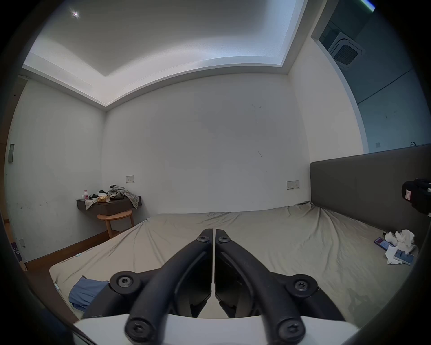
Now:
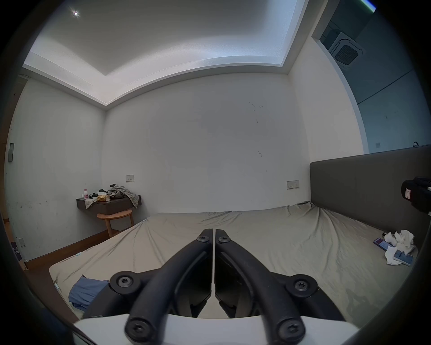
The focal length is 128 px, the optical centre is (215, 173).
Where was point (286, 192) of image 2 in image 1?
[286, 193]
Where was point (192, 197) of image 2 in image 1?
[193, 197]
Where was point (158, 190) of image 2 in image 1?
[158, 191]
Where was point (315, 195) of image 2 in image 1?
[316, 195]
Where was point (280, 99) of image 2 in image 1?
[280, 99]
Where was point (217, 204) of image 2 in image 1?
[217, 204]
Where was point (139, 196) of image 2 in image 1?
[139, 197]
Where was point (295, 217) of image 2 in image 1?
[295, 218]
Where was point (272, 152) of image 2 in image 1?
[272, 153]
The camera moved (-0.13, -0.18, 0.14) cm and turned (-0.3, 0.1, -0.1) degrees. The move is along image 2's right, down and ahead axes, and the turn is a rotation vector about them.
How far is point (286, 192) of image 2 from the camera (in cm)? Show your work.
In image 1: (286, 193)
Lens distortion: too large to triangulate
Depth by eye ≈ 139.5 cm
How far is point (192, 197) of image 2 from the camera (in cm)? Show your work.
In image 1: (193, 197)
Lens distortion: small
Without the rotation = (193, 197) rotated by (0.3, -0.1, 0.1) degrees = (193, 196)
Shift in x = 193 - 192 = 1 px, too small to triangulate
Depth by eye ≈ 152.5 cm
